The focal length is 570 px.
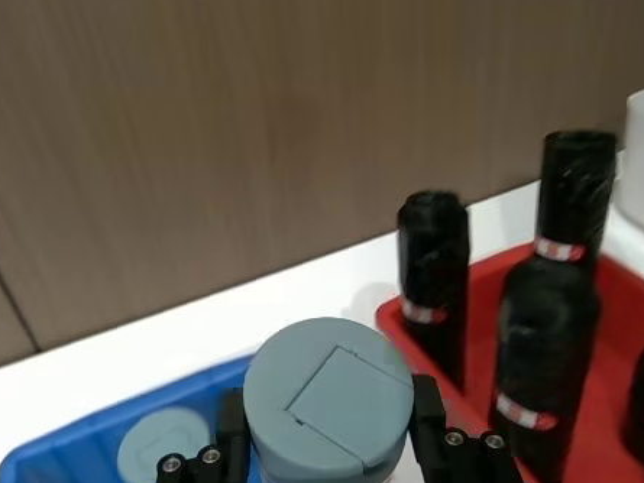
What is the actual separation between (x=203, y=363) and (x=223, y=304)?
0.073 m

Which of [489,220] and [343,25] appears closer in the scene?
[343,25]

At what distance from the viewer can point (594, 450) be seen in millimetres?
374

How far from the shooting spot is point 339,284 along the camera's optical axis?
539 millimetres

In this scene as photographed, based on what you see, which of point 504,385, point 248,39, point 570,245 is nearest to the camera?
point 504,385

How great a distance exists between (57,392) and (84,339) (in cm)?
6.3

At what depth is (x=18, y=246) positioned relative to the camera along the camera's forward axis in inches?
17.27

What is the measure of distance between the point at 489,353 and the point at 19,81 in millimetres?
395

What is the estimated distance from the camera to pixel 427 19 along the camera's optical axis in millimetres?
487

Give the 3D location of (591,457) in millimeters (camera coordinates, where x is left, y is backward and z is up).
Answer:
(-170, -370, -137)

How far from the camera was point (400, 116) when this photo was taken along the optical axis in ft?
1.728

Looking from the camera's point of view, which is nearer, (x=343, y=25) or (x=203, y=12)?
(x=203, y=12)

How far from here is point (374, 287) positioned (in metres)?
0.530

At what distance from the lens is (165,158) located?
1.486 ft

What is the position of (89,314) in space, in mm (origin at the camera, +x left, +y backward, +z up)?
(205, -497, -64)

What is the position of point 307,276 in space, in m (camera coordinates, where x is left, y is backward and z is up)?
(0.014, -0.550, -0.034)

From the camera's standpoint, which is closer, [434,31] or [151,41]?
[151,41]

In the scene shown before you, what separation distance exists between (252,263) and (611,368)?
1.016 ft

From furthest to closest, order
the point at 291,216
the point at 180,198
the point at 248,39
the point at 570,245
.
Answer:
1. the point at 291,216
2. the point at 180,198
3. the point at 248,39
4. the point at 570,245

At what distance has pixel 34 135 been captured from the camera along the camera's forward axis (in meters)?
0.401

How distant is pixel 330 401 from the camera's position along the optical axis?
0.170 meters

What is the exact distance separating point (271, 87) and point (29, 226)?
0.219 metres

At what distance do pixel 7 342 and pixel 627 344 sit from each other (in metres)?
0.489
